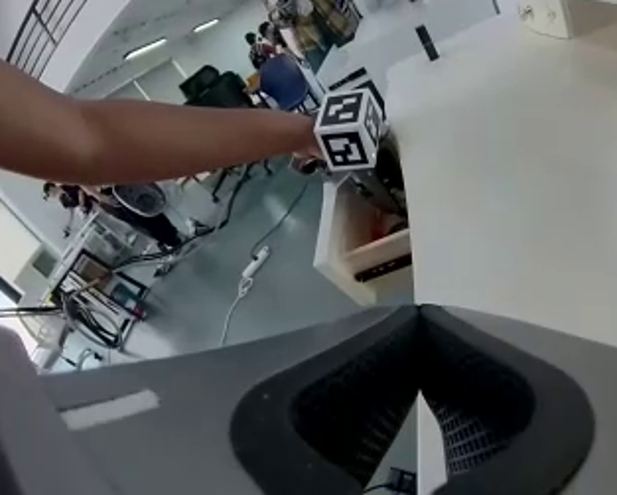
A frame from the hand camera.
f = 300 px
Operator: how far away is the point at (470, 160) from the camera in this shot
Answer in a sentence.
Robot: The distance from the camera to the point at (470, 160) is 26.3 centimetres.
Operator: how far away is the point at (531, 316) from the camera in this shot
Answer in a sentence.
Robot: The distance from the camera to the point at (531, 316) is 15.7 centimetres.
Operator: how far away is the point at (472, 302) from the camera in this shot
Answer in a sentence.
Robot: The distance from the camera to the point at (472, 302) is 19.2 centimetres.
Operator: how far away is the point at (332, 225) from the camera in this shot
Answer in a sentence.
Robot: The distance from the camera to the point at (332, 225) is 43.1 centimetres.
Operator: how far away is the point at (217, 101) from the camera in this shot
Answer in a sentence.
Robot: The distance from the camera to the point at (217, 101) is 237.0 centimetres.
